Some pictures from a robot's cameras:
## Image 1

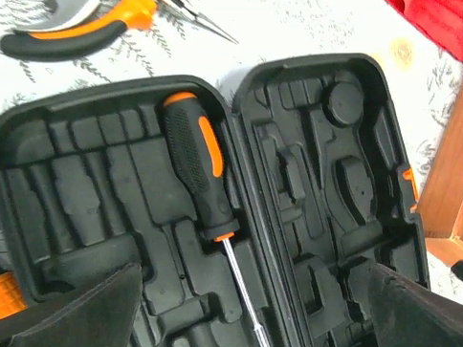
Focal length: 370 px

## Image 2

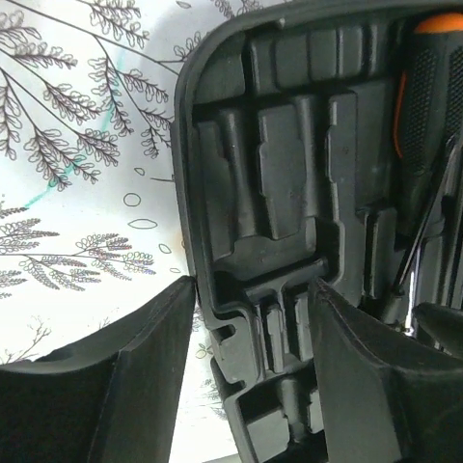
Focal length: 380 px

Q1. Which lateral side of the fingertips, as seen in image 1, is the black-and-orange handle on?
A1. left

